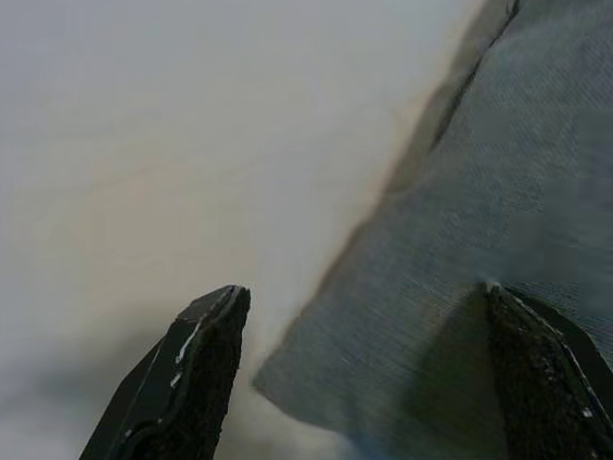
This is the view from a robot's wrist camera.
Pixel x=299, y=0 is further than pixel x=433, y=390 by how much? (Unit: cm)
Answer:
~11.2 centimeters
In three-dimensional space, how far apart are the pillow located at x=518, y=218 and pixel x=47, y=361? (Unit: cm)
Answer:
~14.8 centimeters
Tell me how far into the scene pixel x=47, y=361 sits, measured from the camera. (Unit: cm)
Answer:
~14.3 centimeters
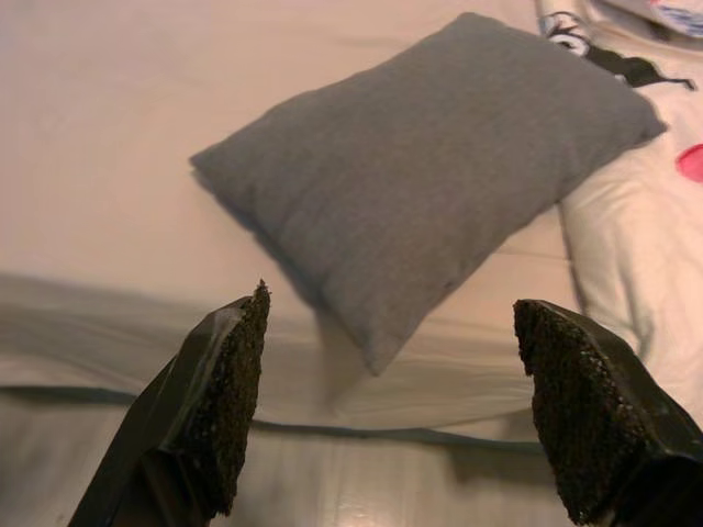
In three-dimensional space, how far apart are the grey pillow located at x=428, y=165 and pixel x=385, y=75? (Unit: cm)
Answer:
~13.3 centimeters
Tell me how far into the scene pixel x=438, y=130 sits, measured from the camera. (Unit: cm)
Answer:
~38.8 centimeters
